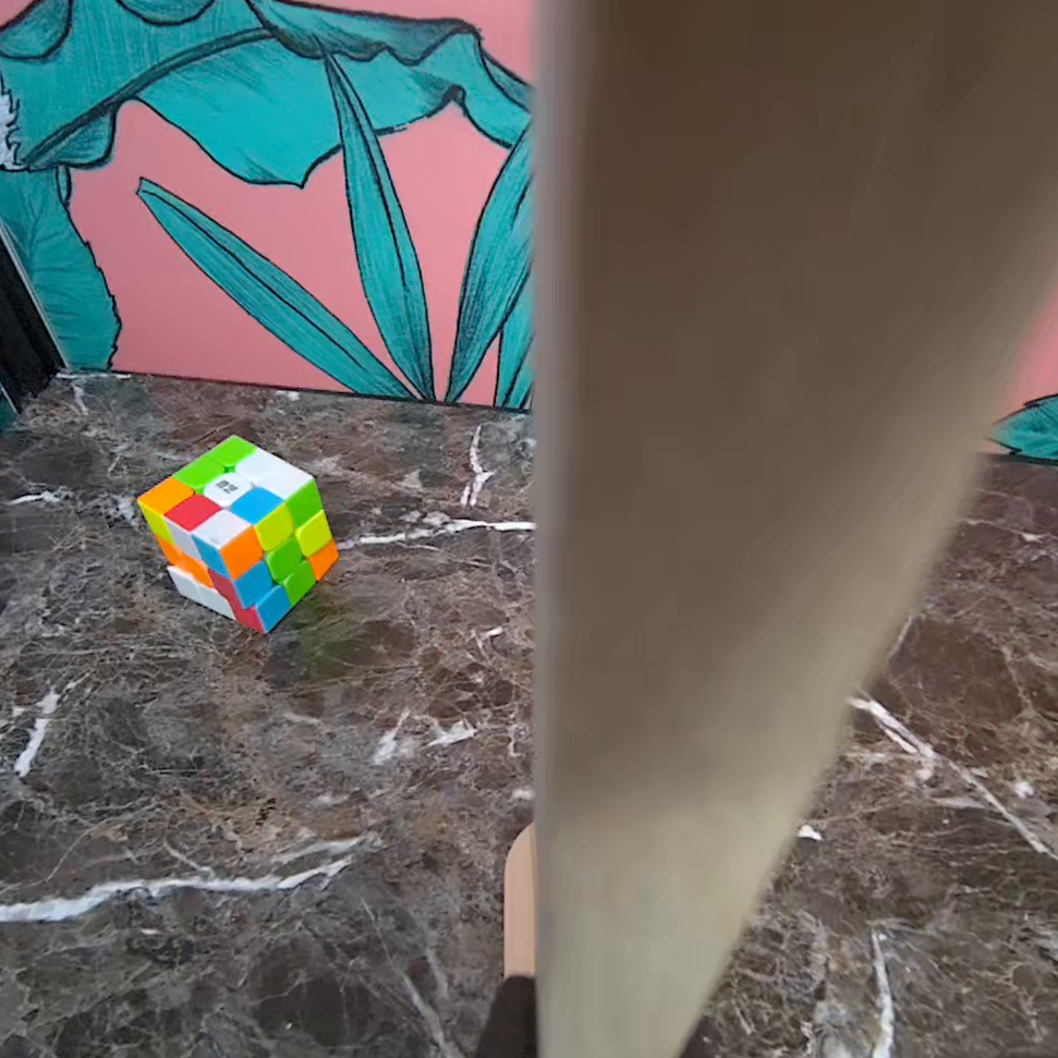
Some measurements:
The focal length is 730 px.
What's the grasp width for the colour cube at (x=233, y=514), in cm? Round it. 8 centimeters
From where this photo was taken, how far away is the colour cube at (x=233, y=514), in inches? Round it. 13 inches
